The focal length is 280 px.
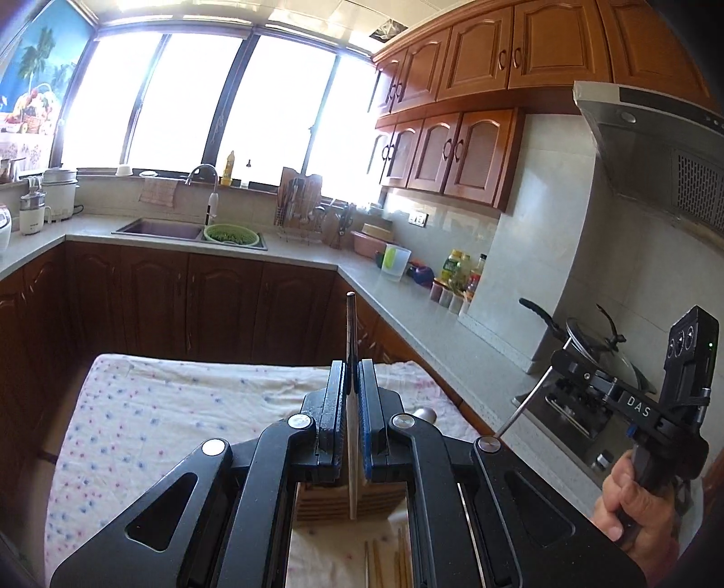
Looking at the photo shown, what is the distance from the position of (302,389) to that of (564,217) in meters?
0.881

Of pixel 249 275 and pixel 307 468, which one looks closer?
pixel 307 468

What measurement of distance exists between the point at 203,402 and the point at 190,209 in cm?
143.6

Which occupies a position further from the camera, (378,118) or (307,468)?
(378,118)

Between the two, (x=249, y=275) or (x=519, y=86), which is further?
(x=249, y=275)

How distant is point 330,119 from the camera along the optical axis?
68.04 inches

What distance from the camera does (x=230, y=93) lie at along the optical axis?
1.384 m

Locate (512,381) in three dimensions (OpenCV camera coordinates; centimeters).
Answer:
(46.3, 23.8, 66.9)

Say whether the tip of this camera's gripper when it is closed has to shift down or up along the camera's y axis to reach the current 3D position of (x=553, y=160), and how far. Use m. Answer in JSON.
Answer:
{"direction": "up", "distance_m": 0.489}

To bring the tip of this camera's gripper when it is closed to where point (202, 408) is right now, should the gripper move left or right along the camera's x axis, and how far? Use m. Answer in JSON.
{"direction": "left", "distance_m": 0.252}

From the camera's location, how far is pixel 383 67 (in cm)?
143.8

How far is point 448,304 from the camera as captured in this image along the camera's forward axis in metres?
1.147

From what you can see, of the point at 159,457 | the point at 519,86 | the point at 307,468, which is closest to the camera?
the point at 307,468

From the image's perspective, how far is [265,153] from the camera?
166.1 cm

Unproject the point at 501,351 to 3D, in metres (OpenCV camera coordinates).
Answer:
(0.523, 0.185, 0.841)

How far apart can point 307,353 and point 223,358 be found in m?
0.462

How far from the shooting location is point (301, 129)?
5.526ft

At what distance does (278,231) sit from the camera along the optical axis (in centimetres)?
166.0

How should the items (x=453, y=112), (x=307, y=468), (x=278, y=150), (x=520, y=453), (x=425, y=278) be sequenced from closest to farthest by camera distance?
(x=307, y=468), (x=520, y=453), (x=453, y=112), (x=425, y=278), (x=278, y=150)

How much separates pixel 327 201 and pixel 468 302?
4.305 ft

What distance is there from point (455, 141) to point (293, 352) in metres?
1.336

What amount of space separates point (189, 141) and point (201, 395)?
5.820 ft

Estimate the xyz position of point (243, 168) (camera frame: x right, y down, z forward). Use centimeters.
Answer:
(-69.2, -84.7, 162.0)

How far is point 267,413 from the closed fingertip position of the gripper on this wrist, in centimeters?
39.0

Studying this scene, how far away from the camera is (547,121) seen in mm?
652

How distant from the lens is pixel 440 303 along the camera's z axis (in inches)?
46.60

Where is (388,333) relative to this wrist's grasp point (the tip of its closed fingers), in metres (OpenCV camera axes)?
(0.135, 0.088, 0.802)
